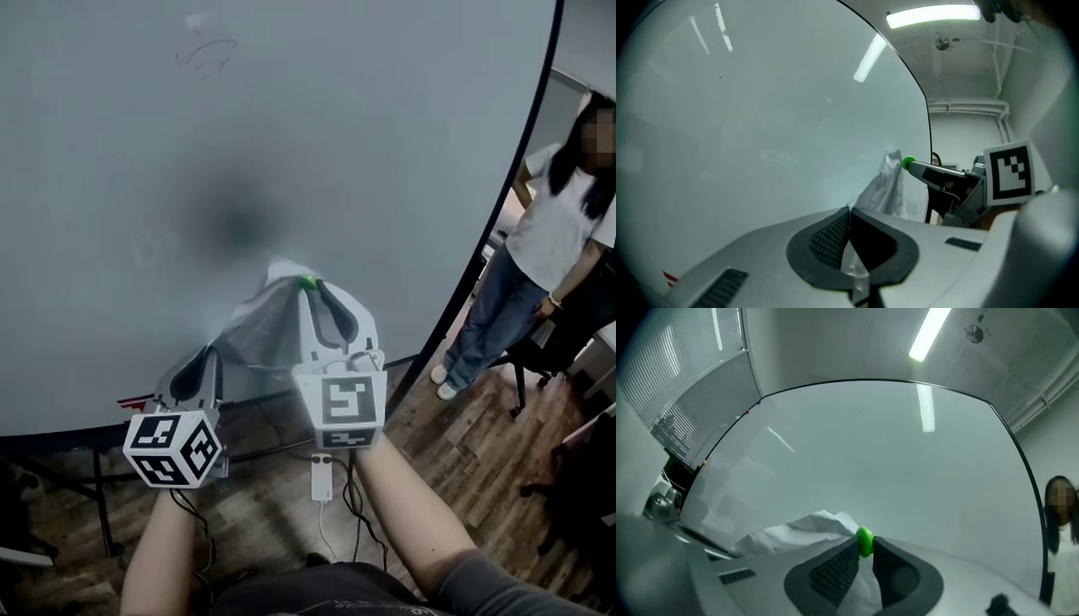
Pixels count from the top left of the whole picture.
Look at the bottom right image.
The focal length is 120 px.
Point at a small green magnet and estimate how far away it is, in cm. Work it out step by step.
Location: (865, 541)
Opposite edges: (862, 526), (868, 556)
Size in pixels = √((868 − 862)² + (556 − 526)²) = 31 px
Actual size ≈ 2.4 cm
Distance from the camera = focal length × actual size / size in pixels = 120 × 2.4 / 31 = 9.3 cm
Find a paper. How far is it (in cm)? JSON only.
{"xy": [808, 528], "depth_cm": 13.1}
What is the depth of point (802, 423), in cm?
28.0
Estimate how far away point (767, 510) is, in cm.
16.4
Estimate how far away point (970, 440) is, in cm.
20.1
